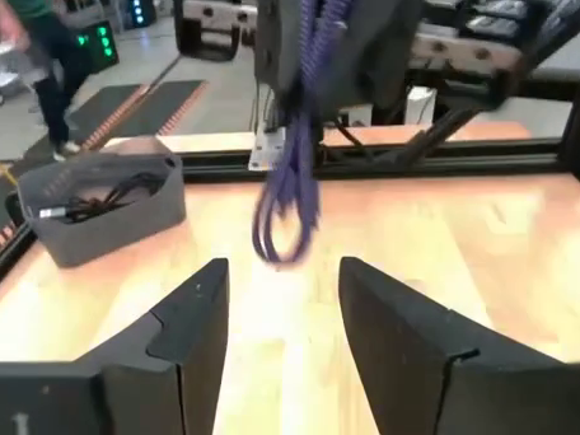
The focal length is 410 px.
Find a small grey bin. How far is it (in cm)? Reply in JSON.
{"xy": [87, 176], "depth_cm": 57.4}
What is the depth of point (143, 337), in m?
0.064
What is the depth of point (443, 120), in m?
0.545
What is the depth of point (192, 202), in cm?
59.5
